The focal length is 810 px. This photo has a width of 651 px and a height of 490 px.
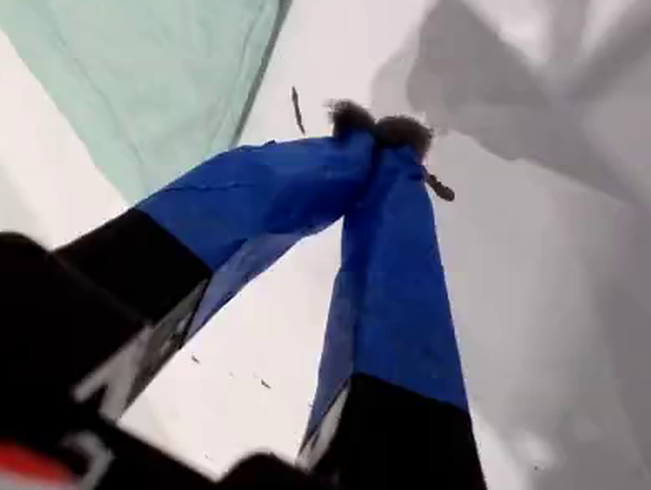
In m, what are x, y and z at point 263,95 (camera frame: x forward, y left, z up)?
(0.222, 0.017, 0.041)

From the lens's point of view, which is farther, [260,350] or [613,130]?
[260,350]

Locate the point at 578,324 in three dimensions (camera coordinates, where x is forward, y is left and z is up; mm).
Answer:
(167, -52, -16)

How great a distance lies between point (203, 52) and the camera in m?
0.23

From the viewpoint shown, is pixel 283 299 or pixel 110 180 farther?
pixel 110 180

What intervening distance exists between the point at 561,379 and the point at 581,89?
0.06 m

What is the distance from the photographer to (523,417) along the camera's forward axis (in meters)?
0.18

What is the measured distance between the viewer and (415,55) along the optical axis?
0.18 meters

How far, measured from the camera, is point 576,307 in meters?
0.17

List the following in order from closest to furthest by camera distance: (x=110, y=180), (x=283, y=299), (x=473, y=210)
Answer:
(x=473, y=210) < (x=283, y=299) < (x=110, y=180)

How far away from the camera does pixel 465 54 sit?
0.556ft

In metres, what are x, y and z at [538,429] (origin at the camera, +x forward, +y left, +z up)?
(0.183, -0.048, -0.041)

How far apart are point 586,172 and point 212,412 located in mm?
174

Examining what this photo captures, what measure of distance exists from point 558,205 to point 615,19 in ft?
0.12

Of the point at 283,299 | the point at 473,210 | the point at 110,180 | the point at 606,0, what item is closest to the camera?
the point at 606,0

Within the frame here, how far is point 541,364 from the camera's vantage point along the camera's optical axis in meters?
0.18

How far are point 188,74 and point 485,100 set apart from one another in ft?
0.35

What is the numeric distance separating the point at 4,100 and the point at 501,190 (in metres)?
0.25

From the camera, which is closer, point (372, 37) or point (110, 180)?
point (372, 37)

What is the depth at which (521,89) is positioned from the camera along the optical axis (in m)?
0.16

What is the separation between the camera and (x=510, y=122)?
0.545ft

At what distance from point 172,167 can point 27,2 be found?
0.10 m

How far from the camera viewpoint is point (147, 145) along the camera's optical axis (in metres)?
0.27
